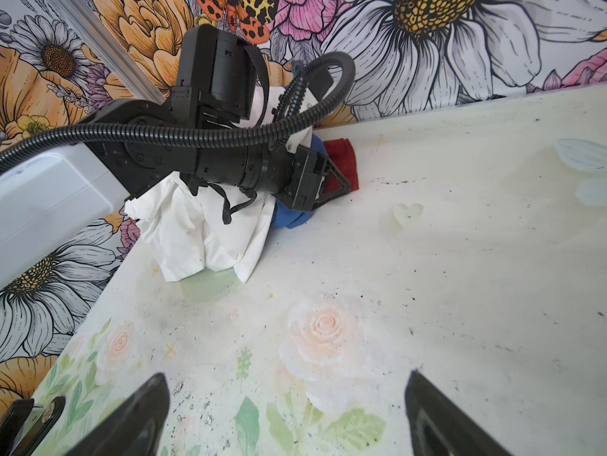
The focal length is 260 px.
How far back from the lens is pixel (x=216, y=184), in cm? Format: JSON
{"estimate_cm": 27.8}
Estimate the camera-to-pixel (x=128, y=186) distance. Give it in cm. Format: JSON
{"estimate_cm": 20.6}
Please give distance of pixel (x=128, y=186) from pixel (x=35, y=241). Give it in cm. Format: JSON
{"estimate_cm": 7.3}
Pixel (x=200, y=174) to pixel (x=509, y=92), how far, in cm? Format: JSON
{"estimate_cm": 41.4}
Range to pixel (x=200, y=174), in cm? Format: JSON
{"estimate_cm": 25.4}
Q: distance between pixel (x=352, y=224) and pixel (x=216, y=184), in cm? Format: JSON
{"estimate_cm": 17.9}
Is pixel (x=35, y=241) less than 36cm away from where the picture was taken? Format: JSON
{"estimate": true}
